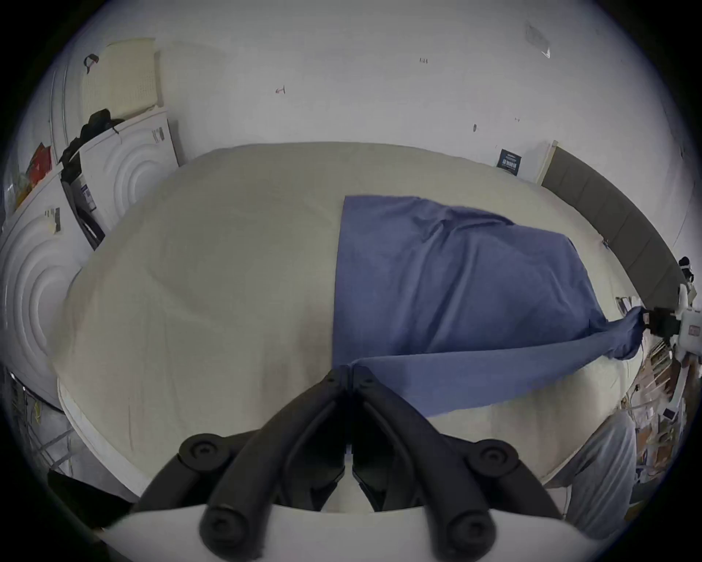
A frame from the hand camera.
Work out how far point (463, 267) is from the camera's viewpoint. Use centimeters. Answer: 27.3 centimeters.
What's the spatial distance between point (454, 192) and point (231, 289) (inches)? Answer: 21.6 inches.
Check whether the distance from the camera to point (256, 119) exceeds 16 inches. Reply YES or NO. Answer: YES.
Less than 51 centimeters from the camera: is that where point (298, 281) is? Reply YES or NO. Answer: YES.
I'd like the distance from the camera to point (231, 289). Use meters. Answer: 0.240 meters.
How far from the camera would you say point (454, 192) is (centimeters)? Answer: 47.7 centimeters.
